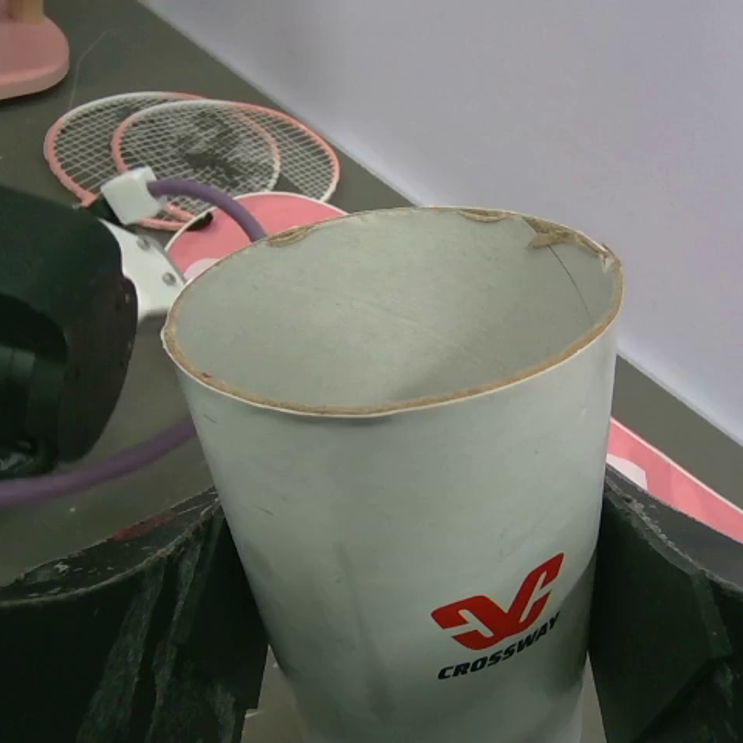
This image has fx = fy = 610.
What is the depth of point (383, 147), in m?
0.77
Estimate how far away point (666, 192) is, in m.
0.64
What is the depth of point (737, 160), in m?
0.59
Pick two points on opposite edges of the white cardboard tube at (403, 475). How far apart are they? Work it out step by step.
True size ≈ 5.9 cm
Opposite edges: (212, 475), (601, 475)
Size in the image = 601 - 212 = 389 px
